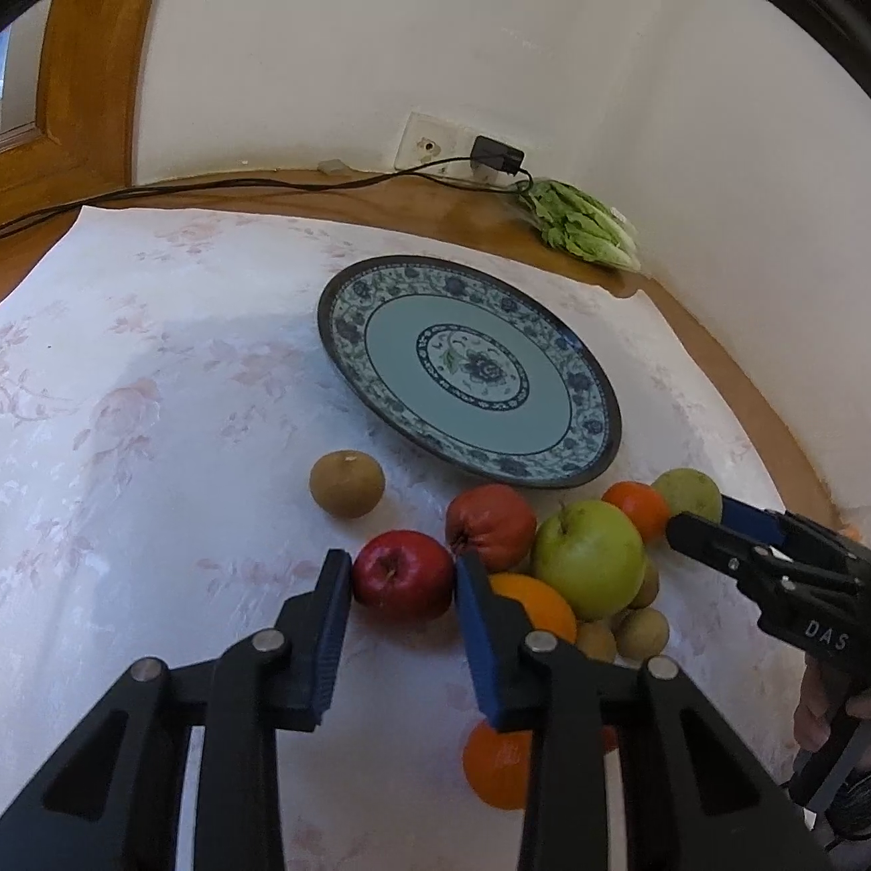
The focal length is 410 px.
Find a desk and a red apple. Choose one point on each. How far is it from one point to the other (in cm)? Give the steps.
Desk: pixel (115, 470), depth: about 12.6 cm
Red apple: pixel (403, 573), depth: about 11.1 cm
Offset across the image: about 11.0 cm
Depth offset = 12.6 - 11.1 = 1.5 cm
Total distance = sqrt(offset across the image^2 + depth offset^2) = sqrt(11.0^2 + 1.5^2) = 11.1 cm
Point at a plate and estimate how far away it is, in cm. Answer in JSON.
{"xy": [584, 376], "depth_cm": 23.8}
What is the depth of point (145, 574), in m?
0.11
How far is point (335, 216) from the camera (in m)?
0.32
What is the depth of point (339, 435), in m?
0.17
